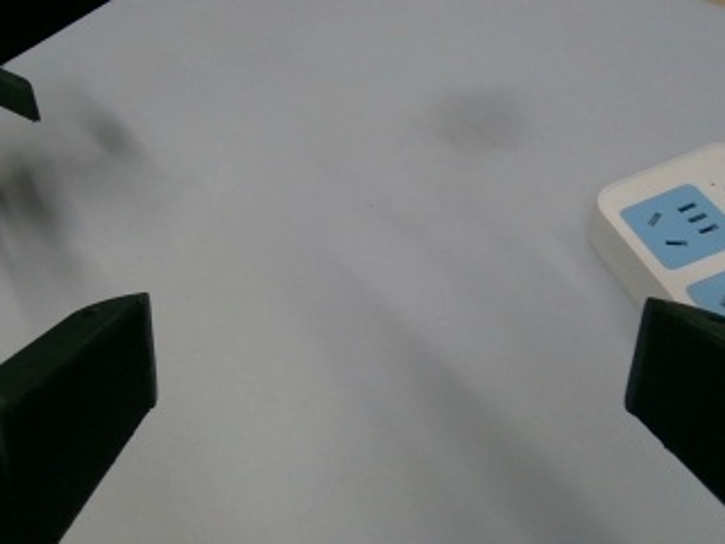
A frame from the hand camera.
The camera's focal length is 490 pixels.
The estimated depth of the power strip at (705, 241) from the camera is 20.3 centimeters.
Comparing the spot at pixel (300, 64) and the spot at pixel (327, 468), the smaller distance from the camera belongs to the spot at pixel (327, 468).
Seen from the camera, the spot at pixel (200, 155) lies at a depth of 33.8 centimeters.
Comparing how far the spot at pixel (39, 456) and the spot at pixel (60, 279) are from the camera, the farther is the spot at pixel (60, 279).
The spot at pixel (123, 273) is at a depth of 29.7 centimeters.
